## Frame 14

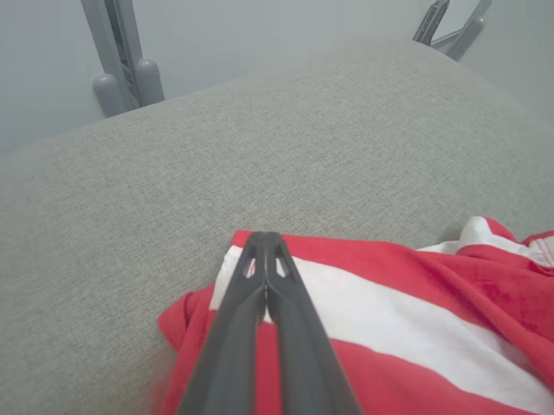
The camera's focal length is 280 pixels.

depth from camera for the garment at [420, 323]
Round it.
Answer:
14 cm
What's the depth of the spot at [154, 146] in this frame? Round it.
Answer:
22 cm
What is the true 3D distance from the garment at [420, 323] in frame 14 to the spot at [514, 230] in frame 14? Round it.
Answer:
16 cm
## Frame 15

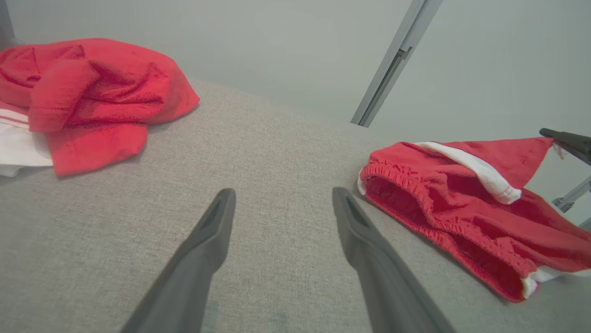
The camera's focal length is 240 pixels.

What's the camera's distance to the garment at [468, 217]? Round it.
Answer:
26 cm
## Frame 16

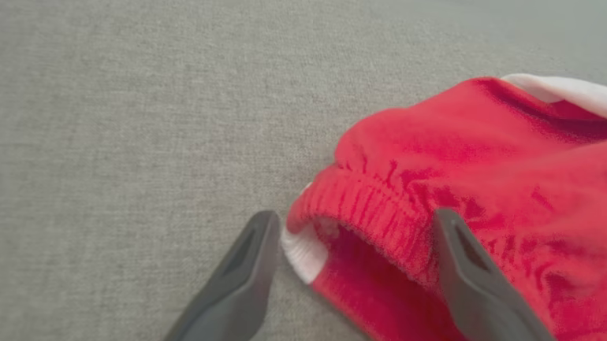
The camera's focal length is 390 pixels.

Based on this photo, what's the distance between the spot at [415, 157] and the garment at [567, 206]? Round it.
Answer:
5 cm
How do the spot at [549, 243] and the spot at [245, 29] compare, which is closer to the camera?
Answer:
The spot at [549, 243]
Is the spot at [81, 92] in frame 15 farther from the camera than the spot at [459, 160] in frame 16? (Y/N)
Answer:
Y
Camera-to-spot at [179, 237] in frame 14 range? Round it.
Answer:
17 cm
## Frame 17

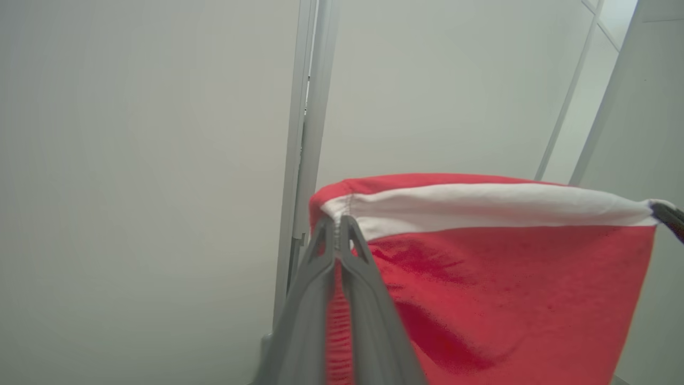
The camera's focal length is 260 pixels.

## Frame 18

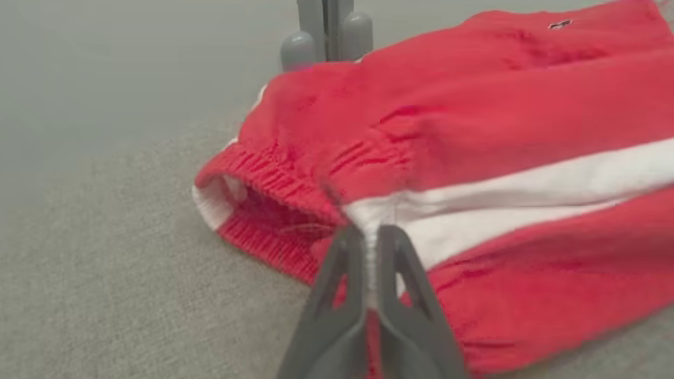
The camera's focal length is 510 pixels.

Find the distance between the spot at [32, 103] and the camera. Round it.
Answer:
46 cm
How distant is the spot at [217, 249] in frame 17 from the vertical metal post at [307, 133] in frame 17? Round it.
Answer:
28 cm
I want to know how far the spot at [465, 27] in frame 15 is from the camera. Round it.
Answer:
63 cm
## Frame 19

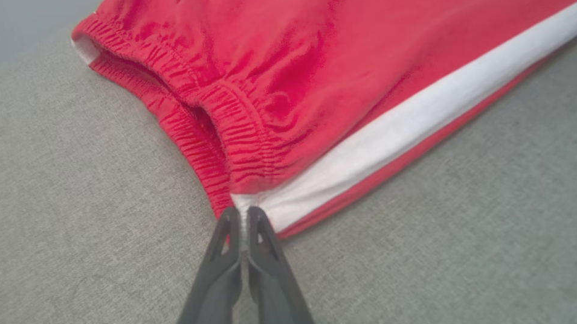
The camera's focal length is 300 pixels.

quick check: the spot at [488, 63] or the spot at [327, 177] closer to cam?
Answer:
The spot at [327, 177]
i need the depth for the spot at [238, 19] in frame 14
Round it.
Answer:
53 cm
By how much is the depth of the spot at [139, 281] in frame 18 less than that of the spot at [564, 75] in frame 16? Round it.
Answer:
4 cm
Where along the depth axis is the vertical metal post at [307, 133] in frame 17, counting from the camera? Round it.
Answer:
51 cm
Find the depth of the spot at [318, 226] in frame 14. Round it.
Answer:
19 cm
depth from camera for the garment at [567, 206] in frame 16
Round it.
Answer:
11 cm
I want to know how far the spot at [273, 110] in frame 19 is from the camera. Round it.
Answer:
13 cm
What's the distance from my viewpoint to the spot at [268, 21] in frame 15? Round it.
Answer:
60 cm
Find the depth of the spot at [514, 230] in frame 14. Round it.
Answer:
23 cm
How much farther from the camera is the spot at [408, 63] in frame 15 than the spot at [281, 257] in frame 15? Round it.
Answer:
50 cm
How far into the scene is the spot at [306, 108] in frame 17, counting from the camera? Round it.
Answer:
49 cm
